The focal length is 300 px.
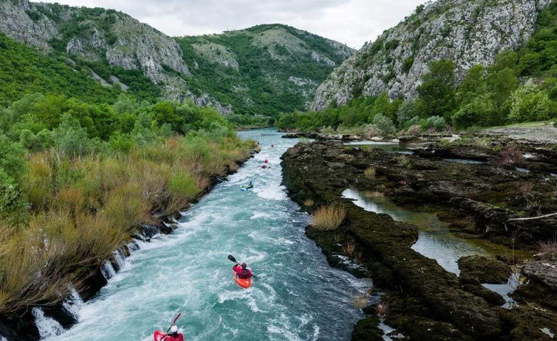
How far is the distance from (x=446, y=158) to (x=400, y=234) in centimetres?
2513

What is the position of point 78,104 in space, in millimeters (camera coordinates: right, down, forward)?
(-20084, -6575, 29334)

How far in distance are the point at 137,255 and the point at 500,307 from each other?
12.8m

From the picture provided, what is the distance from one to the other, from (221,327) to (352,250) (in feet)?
20.6

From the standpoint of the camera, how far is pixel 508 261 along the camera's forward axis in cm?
995

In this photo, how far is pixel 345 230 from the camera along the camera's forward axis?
575 inches

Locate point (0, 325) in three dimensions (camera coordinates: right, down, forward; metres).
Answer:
(-6.61, 3.68, 6.87)

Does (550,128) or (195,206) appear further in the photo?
(550,128)

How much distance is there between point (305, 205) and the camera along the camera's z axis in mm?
19648

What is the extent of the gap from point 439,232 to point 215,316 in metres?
9.90

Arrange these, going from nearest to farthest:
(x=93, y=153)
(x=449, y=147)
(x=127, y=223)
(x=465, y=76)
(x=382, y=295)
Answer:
(x=382, y=295) < (x=127, y=223) < (x=93, y=153) < (x=449, y=147) < (x=465, y=76)

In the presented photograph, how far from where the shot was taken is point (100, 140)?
24.2m

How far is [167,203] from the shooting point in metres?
18.2

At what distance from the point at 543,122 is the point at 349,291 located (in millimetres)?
54158

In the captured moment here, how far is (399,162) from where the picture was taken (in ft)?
96.2

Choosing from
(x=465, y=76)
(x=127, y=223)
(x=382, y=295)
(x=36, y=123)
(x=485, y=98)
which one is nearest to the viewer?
(x=382, y=295)

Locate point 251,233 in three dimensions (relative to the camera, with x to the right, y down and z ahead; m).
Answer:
(-1.46, 3.30, 15.75)

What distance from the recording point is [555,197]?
14368mm

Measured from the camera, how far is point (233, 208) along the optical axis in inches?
788

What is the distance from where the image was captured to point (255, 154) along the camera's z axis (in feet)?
170

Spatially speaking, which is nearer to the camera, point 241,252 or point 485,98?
point 241,252

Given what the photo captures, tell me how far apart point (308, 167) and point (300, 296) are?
68.7ft

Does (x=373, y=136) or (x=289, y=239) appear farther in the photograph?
(x=373, y=136)
